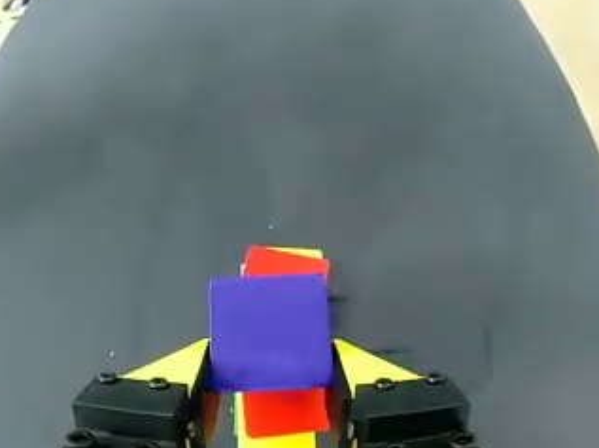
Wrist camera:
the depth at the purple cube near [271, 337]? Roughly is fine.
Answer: 4 inches
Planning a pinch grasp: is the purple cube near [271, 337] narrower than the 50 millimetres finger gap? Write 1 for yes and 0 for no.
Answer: 1
